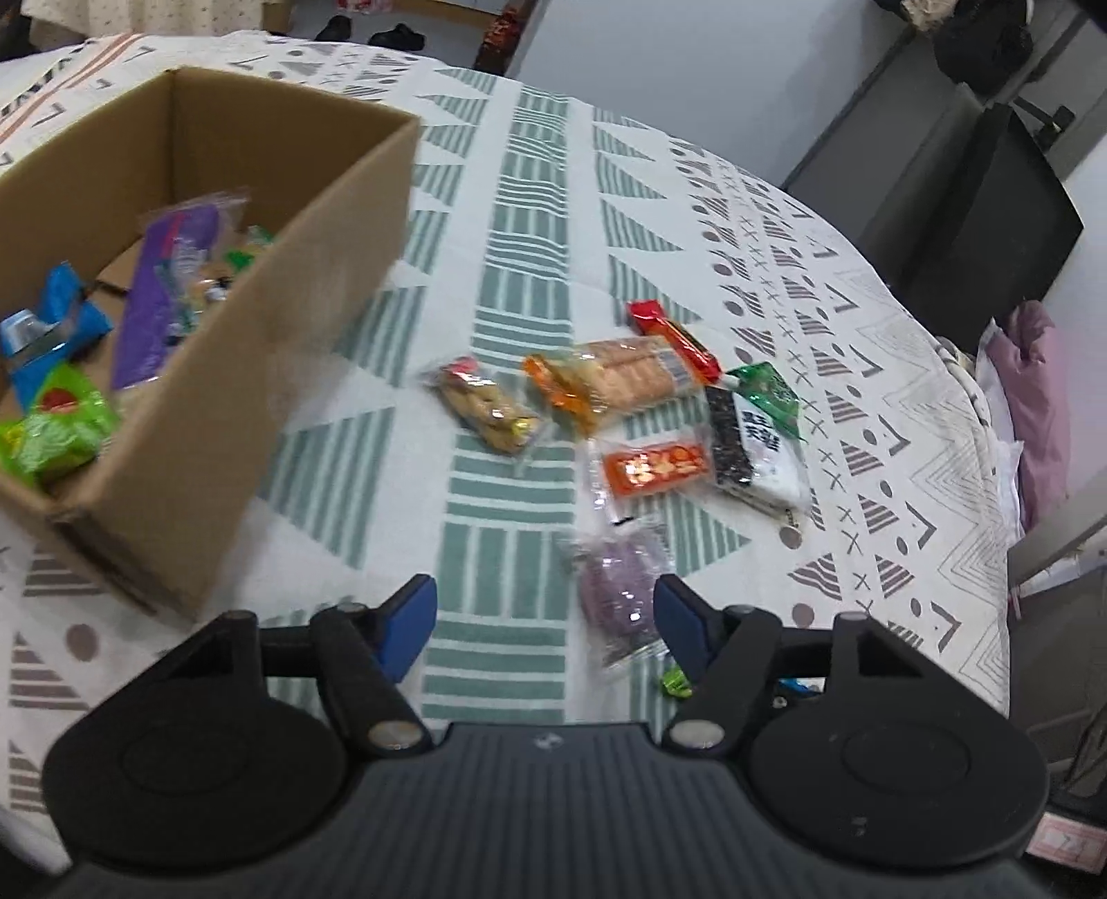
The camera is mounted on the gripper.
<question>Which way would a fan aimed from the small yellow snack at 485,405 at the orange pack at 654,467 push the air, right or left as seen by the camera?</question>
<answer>Right</answer>
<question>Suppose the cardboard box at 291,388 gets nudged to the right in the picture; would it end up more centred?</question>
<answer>Yes</answer>
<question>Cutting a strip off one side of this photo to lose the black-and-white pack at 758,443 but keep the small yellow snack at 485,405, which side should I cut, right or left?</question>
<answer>Right</answer>
